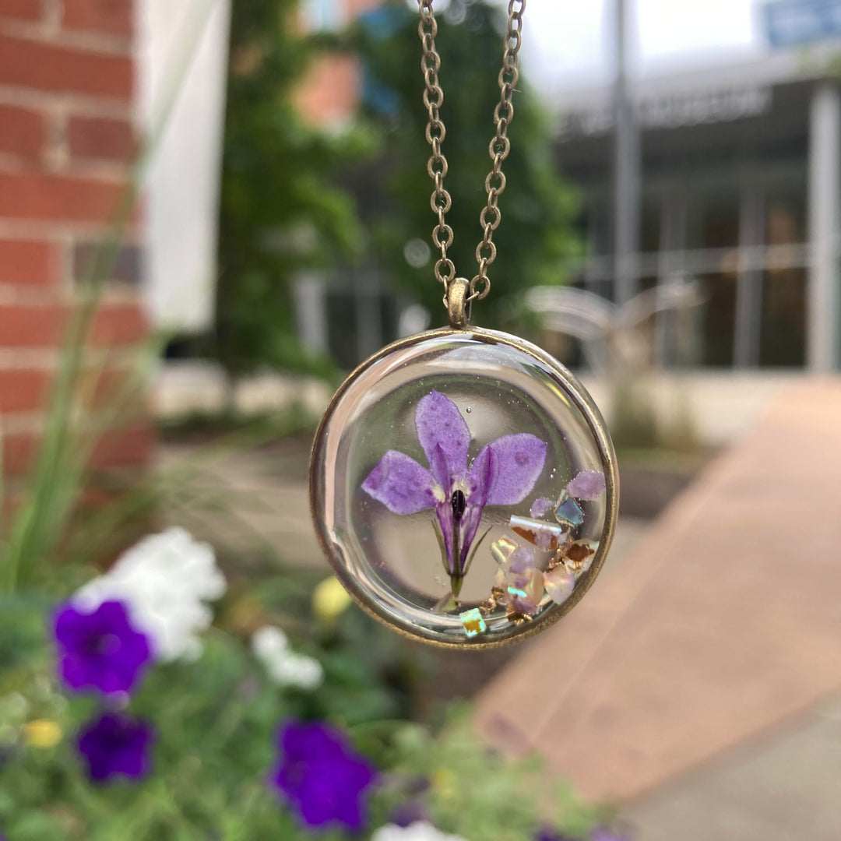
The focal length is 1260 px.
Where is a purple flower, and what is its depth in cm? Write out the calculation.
Location: (455, 476)
Edge pixels: (366, 492), (544, 460)
Span in pixels = √((544 − 366)² + (492 − 460)²) = 181 px
Real span ≈ 1.7 cm
Depth = focal length × real span ÷ span in pixels = 1260 × 1.7 ÷ 181 = 11.8 cm
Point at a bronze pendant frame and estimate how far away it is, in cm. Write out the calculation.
Location: (592, 424)
Edge pixels: (335, 571), (597, 409)
Span in pixels = √((597 − 335)² + (571 − 409)²) = 308 px
Real span ≈ 3.0 cm
Depth = focal length × real span ÷ span in pixels = 1260 × 3.0 ÷ 308 = 12.3 cm
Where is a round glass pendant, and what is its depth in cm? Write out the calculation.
Location: (464, 487)
Edge pixels: (413, 338), (515, 638)
Span in pixels = √((515 − 413)² + (638 − 338)²) = 317 px
Real span ≈ 3.0 cm
Depth = focal length × real span ÷ span in pixels = 1260 × 3.0 ÷ 317 = 11.9 cm
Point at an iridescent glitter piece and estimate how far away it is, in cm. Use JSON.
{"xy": [538, 533], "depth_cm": 11.9}
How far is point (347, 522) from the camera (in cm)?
12.5
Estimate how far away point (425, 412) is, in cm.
12.1
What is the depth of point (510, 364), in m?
0.12
